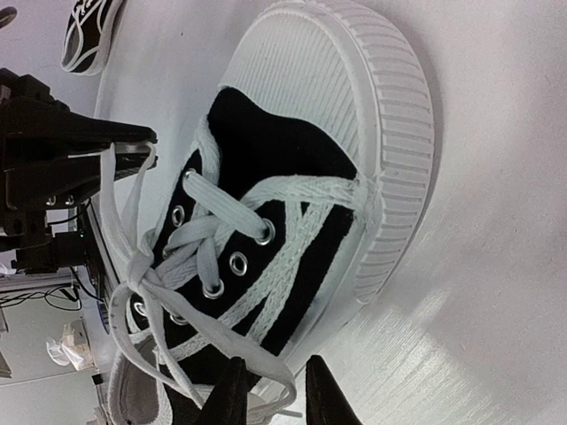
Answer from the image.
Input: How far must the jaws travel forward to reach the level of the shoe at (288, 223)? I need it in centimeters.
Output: The shoe at (288, 223): 1.8 centimeters.
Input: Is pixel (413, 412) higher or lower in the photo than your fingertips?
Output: In the photo, pixel (413, 412) appears lower than the fingertips.
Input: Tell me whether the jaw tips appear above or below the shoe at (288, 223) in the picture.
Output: In the picture, the jaw tips are below the shoe at (288, 223).
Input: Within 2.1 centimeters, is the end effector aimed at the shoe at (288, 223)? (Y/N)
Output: N
